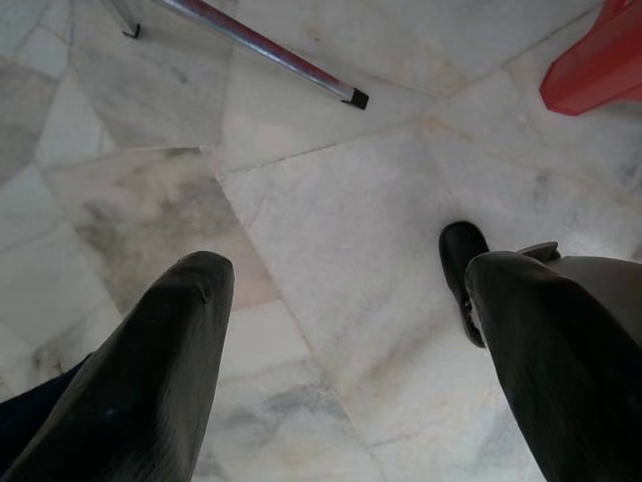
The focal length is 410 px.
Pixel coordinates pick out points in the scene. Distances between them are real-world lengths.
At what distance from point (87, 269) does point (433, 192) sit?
0.645 metres

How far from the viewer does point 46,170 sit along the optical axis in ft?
2.494

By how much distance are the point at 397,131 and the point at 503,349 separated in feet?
1.858

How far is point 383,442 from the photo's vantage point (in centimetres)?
67.9

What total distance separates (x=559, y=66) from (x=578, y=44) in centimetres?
3.9

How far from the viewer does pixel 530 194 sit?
59.2 cm

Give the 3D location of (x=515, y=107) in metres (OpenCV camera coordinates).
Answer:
(0.272, -0.191, 0.582)

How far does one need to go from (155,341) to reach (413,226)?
0.590m

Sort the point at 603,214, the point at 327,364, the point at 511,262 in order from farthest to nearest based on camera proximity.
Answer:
the point at 327,364 > the point at 603,214 > the point at 511,262

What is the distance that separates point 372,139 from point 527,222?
25.8 centimetres

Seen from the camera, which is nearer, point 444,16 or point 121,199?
point 444,16

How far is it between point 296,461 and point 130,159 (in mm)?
603

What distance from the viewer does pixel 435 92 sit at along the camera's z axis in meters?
0.599

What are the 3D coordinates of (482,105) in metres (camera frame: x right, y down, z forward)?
(0.228, -0.196, 0.590)

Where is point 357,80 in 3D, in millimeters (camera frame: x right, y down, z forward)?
(51, -242, 617)

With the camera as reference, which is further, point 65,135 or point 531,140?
point 65,135

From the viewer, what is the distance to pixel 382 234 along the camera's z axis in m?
0.638

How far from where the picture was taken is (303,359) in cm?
69.0

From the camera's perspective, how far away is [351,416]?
68.5 cm

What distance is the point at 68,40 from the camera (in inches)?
28.01

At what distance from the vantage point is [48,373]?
843 millimetres

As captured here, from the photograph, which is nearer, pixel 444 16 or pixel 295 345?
pixel 444 16

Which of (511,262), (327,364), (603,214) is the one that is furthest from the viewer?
(327,364)
